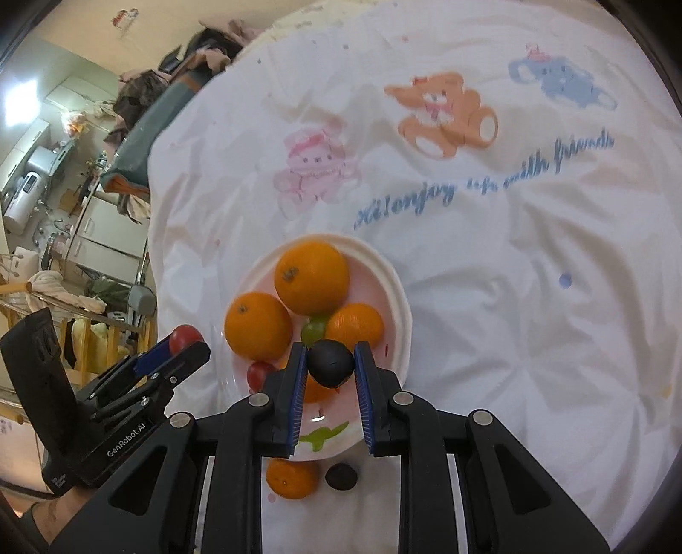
I want to know how far the point at (x=406, y=222) is from the point at (x=314, y=275).
(A) 47.5 centimetres
(B) 8.5 centimetres
(C) 15.1 centimetres
(D) 26.8 centimetres
Answer: B
Along the viewing direction, how far away is the point at (x=171, y=274)?
(A) 36.5 centimetres
(B) 73.2 centimetres
Answer: A
From the camera's point of view, which is nearer: the point at (x=314, y=275) or the plum @ (x=330, y=362)?
(A) the point at (x=314, y=275)
(B) the plum @ (x=330, y=362)
Answer: B
Who is nearer to the camera, the point at (x=393, y=113) or the point at (x=178, y=304)?
(A) the point at (x=393, y=113)
(B) the point at (x=178, y=304)
Answer: A
Which is closest to the camera between the point at (x=406, y=222) and the point at (x=173, y=249)?
(A) the point at (x=406, y=222)
(B) the point at (x=173, y=249)
Answer: A
What's the range from the camera to the point at (x=223, y=406)?
(A) 11.5 centimetres
(B) 24.8 centimetres
(C) 5.4 centimetres
Answer: B
From the point at (x=178, y=304), how far is the point at (x=393, y=113)?
(A) 24.2 centimetres
(B) 16.1 centimetres
(C) 36.4 centimetres
Answer: C
